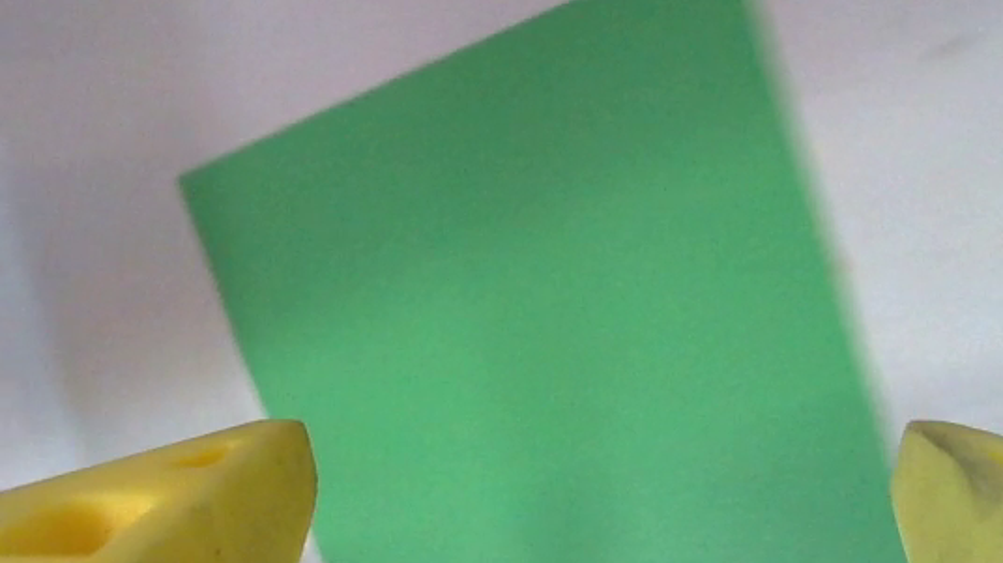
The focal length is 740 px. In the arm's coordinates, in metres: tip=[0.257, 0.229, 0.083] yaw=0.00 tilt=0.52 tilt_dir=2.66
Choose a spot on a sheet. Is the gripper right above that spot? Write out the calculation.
Sheet: pixel (564, 350)
Where the gripper would land: (756, 287)
Error right in the image ≈ -0.047 m
Error up in the image ≈ -0.024 m
Image right, in the arm's axes = (cos(yaw), sin(yaw)) = (cos(0.00), sin(0.00)) = (1.000, 0.000)
Image up, in the arm's axes = (-sin(yaw), cos(yaw)) = (0.000, 1.000)
Move = error right × image right + error up × image up = -0.047 × (1.000, 0.000) + (-0.024) × (0.000, 1.000) = (-0.047, -0.024) m
New position = tip + move = (0.257, 0.229) + (-0.047, -0.024) = (0.210, 0.205) m
Distance to move = √((-0.047)² + (-0.024)²) = 0.053 m
Lined up (within 0.02 m)? 0.053 ≥ 0.02, so no
